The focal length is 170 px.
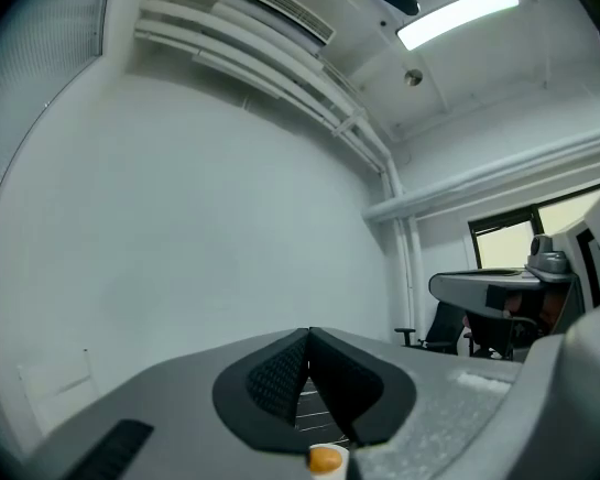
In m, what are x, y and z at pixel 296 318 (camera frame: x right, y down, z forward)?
(-0.027, 0.562, 1.119)

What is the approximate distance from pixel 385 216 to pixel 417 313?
118.4 centimetres

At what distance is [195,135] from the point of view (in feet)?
3.045

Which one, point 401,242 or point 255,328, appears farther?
point 401,242

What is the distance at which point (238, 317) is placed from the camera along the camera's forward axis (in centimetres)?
88.9

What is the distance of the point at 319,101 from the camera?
1.344m

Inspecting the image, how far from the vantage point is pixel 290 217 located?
127.7 centimetres

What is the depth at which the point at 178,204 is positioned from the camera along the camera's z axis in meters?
0.813

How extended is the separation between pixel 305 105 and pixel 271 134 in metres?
0.424

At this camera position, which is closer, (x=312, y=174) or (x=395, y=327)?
(x=312, y=174)

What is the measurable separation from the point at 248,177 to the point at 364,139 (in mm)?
1495

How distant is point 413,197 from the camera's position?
1478 mm

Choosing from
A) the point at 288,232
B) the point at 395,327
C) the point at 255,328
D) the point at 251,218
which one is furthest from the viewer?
the point at 395,327

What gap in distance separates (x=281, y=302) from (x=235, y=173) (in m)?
0.931

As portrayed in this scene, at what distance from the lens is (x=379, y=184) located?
215.8 centimetres

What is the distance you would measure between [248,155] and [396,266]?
209.3 cm

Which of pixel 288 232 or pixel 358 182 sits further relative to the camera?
pixel 358 182

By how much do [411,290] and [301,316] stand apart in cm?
136.0

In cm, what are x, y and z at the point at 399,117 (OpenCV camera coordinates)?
(133.8, -170.7, 177.0)

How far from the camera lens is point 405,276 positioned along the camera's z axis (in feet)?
5.585

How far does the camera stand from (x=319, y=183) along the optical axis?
5.223ft

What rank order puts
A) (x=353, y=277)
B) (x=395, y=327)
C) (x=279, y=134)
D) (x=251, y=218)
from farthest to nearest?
1. (x=395, y=327)
2. (x=353, y=277)
3. (x=279, y=134)
4. (x=251, y=218)

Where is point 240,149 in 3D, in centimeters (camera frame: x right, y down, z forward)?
(-44.8, -67.8, 113.0)
